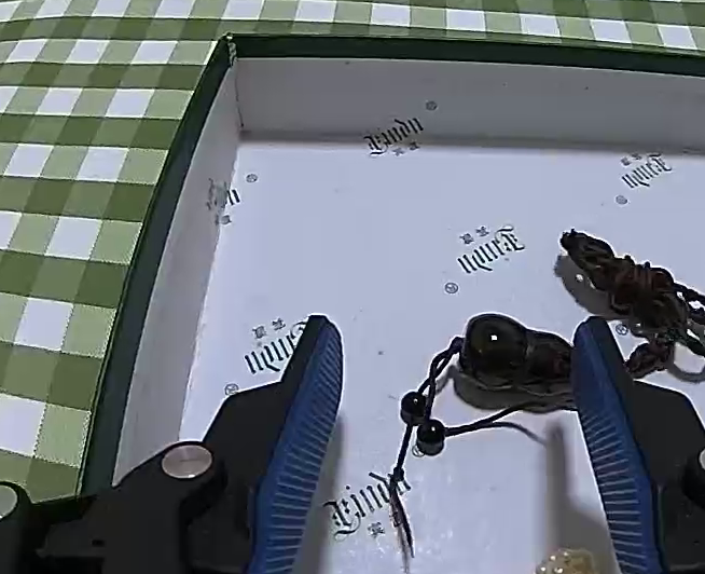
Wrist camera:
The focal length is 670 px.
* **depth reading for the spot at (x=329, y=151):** 19 cm
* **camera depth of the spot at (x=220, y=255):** 17 cm
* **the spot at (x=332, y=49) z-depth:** 17 cm
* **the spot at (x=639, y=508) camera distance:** 7 cm
